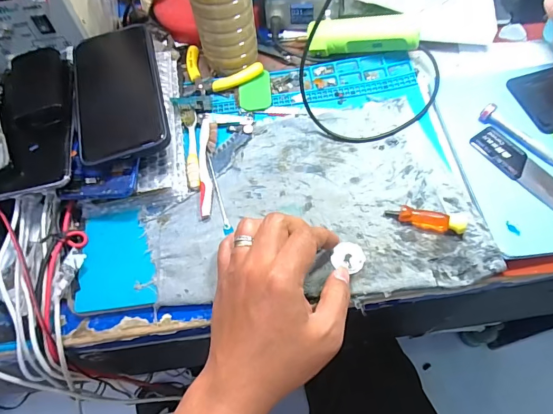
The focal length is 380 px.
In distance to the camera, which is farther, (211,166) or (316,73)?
(316,73)

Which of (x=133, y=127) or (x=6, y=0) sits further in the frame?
(x=133, y=127)

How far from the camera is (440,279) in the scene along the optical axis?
0.990 feet

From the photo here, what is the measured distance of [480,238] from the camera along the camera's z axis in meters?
0.310

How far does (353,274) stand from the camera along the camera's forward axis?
0.315 metres

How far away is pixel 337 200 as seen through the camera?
0.348 meters

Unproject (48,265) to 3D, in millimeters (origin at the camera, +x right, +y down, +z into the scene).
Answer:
(-196, 50, 329)

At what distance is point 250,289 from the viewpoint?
0.263 metres

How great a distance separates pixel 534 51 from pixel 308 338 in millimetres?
408

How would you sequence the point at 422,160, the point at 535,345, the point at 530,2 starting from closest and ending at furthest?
the point at 422,160 < the point at 530,2 < the point at 535,345

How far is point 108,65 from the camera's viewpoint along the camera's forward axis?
0.433 meters

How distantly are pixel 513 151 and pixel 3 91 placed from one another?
0.516 m

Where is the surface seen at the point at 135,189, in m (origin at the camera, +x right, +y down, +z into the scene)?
(-0.127, -0.016, 0.346)

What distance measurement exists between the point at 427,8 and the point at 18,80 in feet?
1.441

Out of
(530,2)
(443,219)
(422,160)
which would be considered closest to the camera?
(443,219)

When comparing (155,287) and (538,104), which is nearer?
(155,287)

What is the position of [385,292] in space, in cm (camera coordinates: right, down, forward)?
(8.9, 7.0, 30.3)

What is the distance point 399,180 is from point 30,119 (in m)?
0.351

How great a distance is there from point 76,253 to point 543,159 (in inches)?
17.15

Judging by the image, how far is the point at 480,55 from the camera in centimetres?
42.0

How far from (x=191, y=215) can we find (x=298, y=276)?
0.452 ft

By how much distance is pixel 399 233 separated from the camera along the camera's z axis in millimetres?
325

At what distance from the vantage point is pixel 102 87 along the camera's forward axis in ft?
1.424
